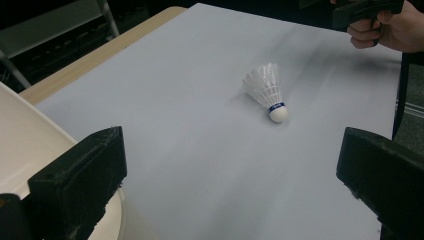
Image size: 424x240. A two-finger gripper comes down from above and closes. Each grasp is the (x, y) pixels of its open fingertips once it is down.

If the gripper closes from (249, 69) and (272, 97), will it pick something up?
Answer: No

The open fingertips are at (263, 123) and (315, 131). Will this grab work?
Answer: No

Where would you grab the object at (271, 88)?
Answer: [[240, 90], [284, 86]]

